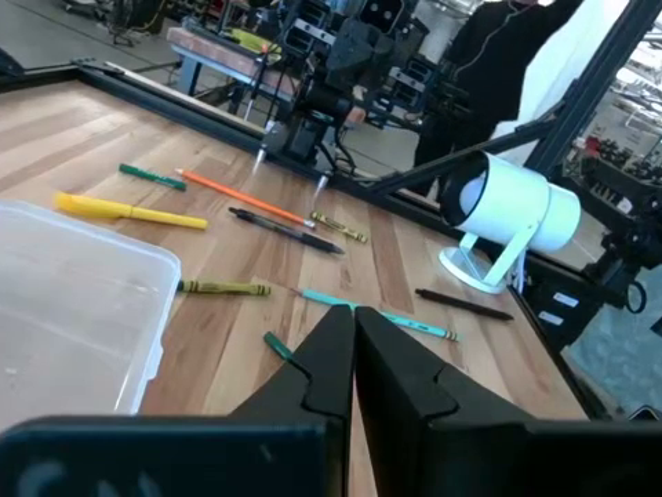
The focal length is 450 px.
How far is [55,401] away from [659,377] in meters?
2.421

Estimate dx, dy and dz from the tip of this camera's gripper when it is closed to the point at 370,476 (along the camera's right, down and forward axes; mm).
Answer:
(17, 121, 164)

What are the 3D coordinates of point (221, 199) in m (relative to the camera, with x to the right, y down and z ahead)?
(-0.133, -0.059, 0.538)

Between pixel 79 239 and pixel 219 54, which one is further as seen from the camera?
pixel 219 54

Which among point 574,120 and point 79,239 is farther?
point 574,120

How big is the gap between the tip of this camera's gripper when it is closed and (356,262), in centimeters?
42.2

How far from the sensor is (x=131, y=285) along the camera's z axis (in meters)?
0.333

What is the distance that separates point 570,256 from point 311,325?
626 mm

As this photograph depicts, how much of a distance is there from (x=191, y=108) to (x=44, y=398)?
61.0cm

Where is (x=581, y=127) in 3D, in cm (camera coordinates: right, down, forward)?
(36.5, -17.6, 65.9)

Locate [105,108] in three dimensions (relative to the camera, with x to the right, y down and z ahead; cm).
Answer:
(-32.9, -20.4, 64.0)

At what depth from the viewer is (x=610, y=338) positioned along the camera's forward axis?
2.218 m

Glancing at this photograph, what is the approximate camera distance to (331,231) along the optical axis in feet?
1.910

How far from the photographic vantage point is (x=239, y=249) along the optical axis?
45.4 cm

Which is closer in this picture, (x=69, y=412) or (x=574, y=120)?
(x=69, y=412)

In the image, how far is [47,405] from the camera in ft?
0.745

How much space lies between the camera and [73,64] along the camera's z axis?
69.8 centimetres

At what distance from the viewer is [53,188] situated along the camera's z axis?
409 mm

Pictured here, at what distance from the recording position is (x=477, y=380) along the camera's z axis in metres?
0.419

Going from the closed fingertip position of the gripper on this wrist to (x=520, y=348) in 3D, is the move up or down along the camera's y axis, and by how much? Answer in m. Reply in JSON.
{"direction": "down", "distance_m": 0.093}

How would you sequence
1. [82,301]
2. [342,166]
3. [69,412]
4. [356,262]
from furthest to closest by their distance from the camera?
[342,166] → [356,262] → [82,301] → [69,412]

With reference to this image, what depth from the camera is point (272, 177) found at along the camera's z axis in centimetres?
66.5

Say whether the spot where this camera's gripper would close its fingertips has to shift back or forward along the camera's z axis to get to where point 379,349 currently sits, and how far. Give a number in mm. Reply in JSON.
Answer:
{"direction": "back", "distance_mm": 28}

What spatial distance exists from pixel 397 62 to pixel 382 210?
0.803ft

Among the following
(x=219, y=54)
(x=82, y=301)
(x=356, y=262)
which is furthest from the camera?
(x=219, y=54)

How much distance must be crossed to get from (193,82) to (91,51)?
9.829 ft

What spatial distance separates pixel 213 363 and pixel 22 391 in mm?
111
